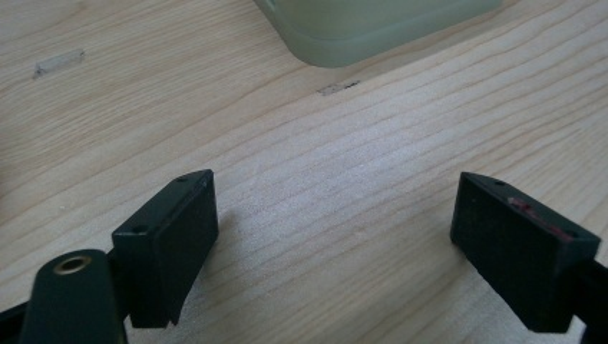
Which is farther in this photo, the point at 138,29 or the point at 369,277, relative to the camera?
the point at 138,29

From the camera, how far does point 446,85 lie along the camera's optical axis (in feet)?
0.436

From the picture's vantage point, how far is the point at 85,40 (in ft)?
0.476

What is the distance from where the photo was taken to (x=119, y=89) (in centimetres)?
13.1

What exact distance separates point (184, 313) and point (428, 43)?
0.148 meters

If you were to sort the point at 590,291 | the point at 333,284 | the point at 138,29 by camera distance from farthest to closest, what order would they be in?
the point at 138,29
the point at 333,284
the point at 590,291

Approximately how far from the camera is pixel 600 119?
0.408 feet

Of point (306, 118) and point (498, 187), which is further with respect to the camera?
point (306, 118)

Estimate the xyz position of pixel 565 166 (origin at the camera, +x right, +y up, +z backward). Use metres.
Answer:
(0.098, 0.002, -0.114)

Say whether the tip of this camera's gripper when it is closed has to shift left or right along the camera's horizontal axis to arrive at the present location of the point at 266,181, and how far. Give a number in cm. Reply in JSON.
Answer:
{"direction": "left", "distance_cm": 2.4}

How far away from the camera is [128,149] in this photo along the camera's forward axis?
116 mm

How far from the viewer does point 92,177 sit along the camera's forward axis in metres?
0.111

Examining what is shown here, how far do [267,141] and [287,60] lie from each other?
44 mm

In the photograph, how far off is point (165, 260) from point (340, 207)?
0.060 meters

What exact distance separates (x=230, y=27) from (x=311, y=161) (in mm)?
84

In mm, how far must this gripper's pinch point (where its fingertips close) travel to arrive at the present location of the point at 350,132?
25

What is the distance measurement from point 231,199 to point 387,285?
0.058 m

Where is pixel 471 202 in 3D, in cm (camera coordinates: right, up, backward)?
(4.4, -0.8, -8.1)

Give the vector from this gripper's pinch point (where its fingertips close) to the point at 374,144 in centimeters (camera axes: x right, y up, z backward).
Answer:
(1.7, 1.7, -0.6)

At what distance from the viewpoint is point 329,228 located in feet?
0.337

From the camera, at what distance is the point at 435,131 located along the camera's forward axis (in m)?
0.121

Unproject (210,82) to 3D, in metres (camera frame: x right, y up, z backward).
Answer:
(-0.040, 0.038, -0.133)

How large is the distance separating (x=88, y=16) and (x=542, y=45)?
0.725 feet

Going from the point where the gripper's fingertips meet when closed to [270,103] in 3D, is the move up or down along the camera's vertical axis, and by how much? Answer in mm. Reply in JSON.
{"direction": "up", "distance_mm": 34}

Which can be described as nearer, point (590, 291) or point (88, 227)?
point (590, 291)

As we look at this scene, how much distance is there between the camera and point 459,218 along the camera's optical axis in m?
0.089

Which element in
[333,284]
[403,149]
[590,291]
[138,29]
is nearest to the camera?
[590,291]
